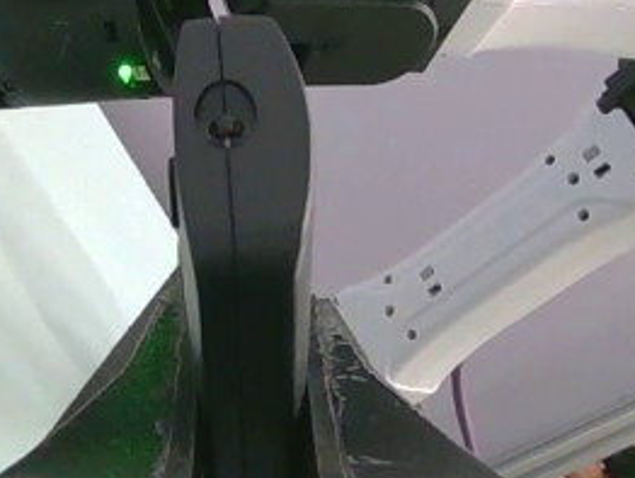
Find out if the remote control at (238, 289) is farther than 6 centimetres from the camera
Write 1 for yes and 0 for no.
1
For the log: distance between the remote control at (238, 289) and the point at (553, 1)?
24.1 centimetres
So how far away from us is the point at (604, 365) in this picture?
86.8 centimetres
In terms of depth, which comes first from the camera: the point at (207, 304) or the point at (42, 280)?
the point at (207, 304)
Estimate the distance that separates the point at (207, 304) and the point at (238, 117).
1.9 centimetres
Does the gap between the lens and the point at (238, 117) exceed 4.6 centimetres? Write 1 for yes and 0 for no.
1
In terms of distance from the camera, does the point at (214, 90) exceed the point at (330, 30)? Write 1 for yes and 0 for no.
0
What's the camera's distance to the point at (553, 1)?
30.6 centimetres
